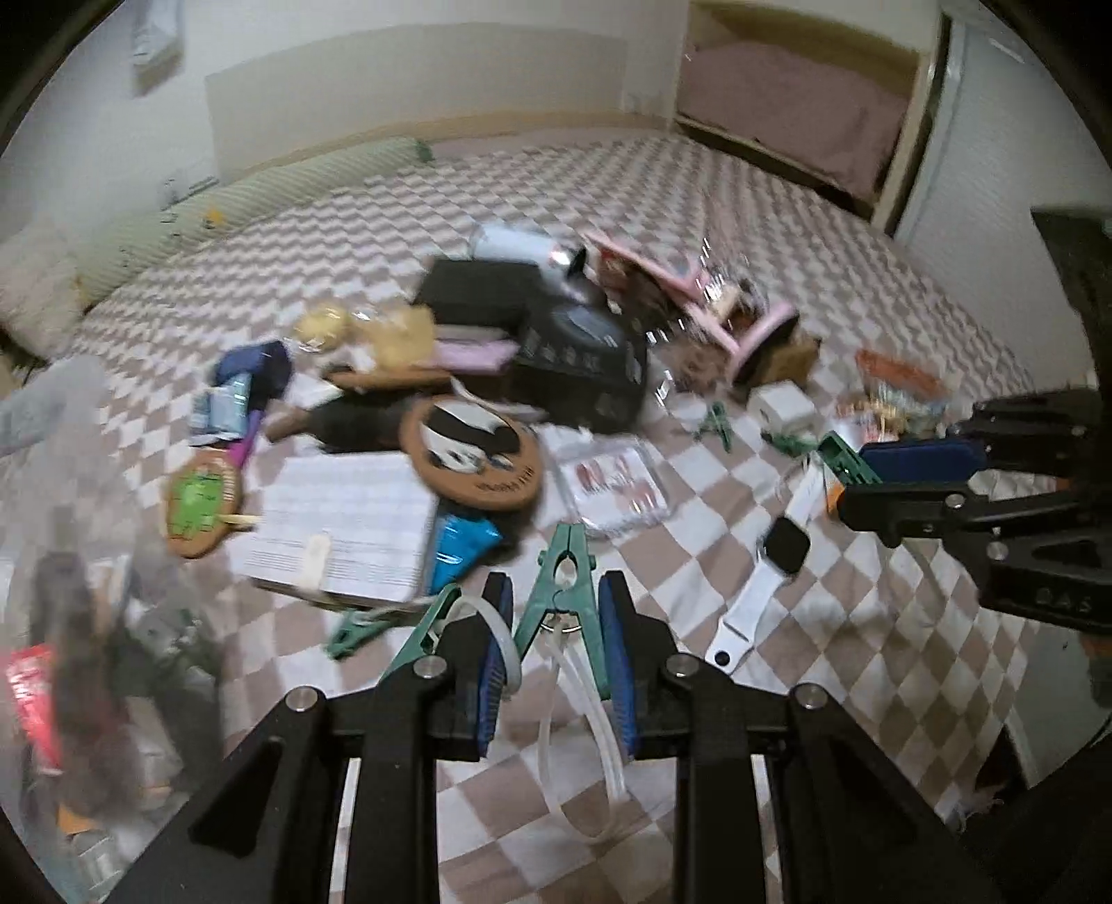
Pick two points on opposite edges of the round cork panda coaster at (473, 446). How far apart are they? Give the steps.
True size ≈ 9.7 cm
Edge pixels: (402, 422), (539, 488)
Size in the image = sqrt((539 - 402)^2 + (488 - 422)^2) = 152 px
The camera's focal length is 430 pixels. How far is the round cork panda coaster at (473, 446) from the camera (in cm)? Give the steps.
Distance from the camera = focal length * true size / size in the image = 430 * 9.7 / 152 = 27.4 cm
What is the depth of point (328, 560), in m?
0.232
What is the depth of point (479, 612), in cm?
9.9
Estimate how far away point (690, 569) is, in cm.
26.5
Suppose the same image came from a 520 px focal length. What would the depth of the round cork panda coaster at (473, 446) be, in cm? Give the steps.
Distance from the camera = focal length * true size / size in the image = 520 * 9.7 / 152 = 33.2 cm
